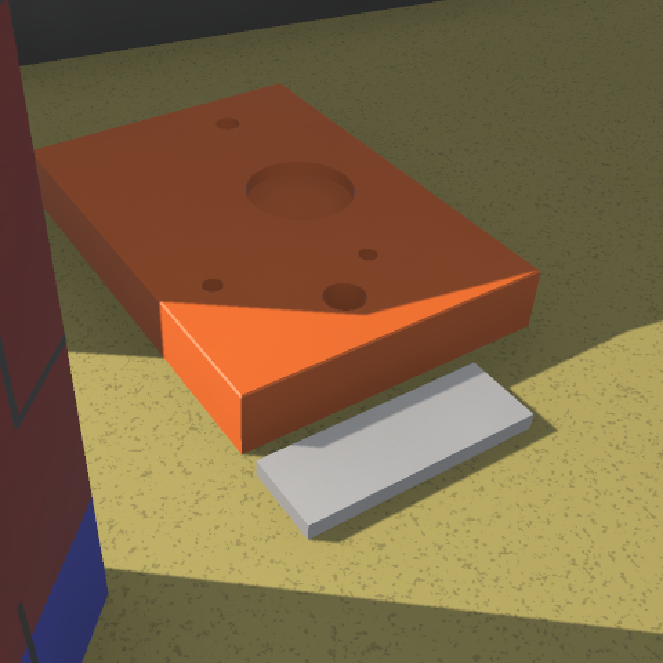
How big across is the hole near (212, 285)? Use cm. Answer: 0.6
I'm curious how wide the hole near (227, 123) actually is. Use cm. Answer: 0.8
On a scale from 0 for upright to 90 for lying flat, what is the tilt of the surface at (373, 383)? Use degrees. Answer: 0
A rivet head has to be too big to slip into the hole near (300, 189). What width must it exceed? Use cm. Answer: 3.4
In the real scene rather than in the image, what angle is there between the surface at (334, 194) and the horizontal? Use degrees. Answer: 0
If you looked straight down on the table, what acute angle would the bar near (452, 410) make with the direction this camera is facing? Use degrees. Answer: 53
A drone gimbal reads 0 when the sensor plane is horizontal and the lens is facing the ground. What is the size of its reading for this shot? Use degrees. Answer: 50
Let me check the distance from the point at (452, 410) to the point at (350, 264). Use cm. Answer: 5.1
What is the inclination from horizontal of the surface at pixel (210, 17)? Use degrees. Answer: 90
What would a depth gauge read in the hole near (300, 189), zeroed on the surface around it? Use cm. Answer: 0.5
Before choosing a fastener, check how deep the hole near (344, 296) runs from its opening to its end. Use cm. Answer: 0.8
